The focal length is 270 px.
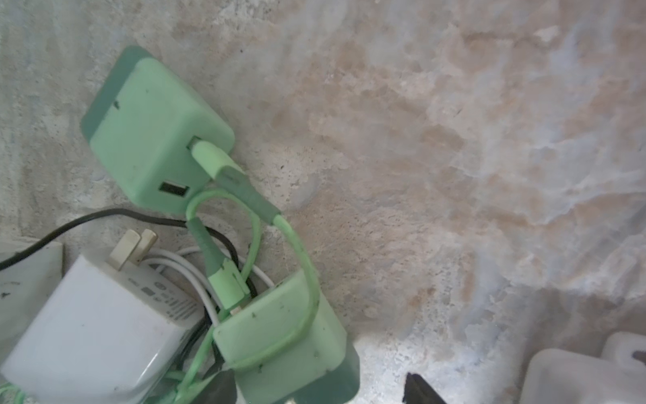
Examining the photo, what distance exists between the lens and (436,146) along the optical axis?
0.375ft

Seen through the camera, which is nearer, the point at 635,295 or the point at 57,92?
the point at 635,295

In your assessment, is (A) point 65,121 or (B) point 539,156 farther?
(A) point 65,121

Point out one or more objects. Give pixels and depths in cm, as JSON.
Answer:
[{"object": "green charger", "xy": [284, 349], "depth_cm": 9.5}, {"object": "white charger", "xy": [105, 340], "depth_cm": 9.9}]

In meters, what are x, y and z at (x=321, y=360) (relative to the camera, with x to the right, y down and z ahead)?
(0.000, 0.054, 0.093)

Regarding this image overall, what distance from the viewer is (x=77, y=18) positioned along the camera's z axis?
0.137 meters

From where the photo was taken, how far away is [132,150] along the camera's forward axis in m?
0.098

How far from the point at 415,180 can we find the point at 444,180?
12mm

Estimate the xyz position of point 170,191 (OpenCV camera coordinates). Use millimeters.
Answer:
(-59, -3, 105)

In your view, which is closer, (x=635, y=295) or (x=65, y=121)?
(x=635, y=295)

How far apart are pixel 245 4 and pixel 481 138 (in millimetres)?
113

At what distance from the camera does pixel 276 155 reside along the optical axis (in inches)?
4.84

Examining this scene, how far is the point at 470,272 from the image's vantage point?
4.38 inches

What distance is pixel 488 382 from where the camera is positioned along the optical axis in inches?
4.30

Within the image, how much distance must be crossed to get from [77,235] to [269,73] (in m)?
0.124

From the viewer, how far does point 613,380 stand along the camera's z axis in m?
0.085

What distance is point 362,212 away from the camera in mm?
118

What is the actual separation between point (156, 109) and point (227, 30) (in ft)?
0.167
